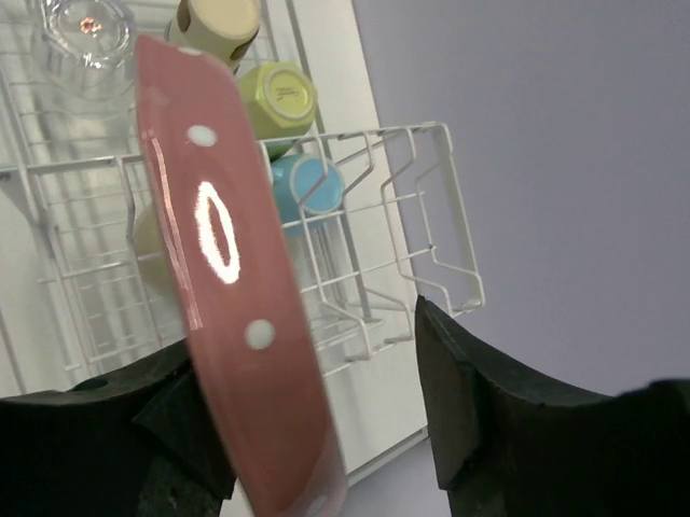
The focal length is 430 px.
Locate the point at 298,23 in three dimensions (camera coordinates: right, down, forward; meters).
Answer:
(-0.074, -0.312, 0.561)

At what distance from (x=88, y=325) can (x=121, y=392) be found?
1.338 feet

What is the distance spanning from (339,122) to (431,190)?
0.159 metres

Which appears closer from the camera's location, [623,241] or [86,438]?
[86,438]

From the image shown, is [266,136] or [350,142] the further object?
[350,142]

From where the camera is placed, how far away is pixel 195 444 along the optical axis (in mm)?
87

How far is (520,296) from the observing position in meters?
0.499

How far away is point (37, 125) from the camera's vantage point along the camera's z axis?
398 millimetres

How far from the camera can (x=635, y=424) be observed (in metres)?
0.037

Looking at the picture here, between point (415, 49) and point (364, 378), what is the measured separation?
0.440m

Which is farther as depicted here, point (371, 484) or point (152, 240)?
point (371, 484)

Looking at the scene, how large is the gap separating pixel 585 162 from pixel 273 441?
42.0cm

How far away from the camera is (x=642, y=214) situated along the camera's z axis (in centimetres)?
37.4

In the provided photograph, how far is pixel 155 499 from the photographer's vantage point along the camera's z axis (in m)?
0.074

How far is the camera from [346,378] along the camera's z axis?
56.3cm

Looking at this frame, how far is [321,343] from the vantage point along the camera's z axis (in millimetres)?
538

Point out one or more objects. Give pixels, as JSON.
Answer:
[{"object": "plate", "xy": [233, 292]}]

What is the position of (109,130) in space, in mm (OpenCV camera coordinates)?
(-250, -129, 430)
